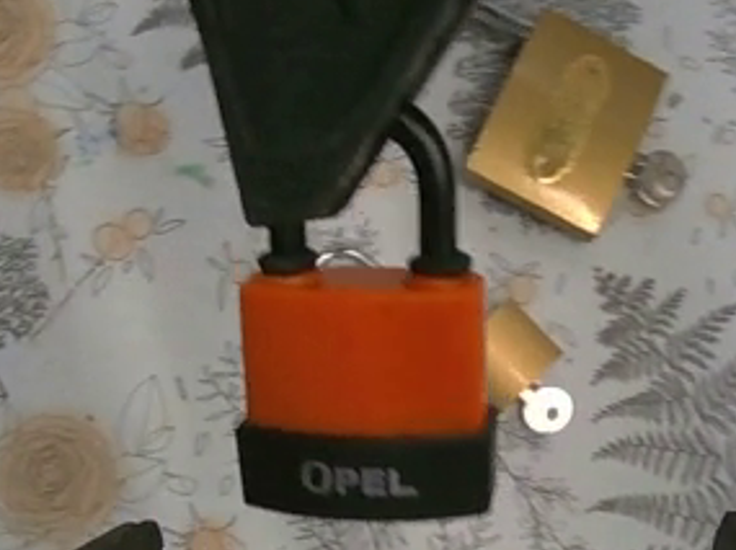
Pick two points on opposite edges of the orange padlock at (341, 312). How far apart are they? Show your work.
Physical span ≈ 4.0 cm
Edge pixels: (241, 312), (484, 312)
Span in pixels = 484 − 241 = 243 px
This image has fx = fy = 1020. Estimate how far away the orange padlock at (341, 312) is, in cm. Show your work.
Distance from the camera = focal length × physical span / span in pixels = 1020 × 4.0 / 243 = 16.8 cm
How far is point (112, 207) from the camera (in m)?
0.327
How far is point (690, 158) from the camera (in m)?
0.361
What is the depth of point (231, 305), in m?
0.330
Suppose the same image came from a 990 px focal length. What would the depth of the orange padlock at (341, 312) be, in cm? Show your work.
Distance from the camera = focal length × physical span / span in pixels = 990 × 4.0 / 243 = 16.3 cm
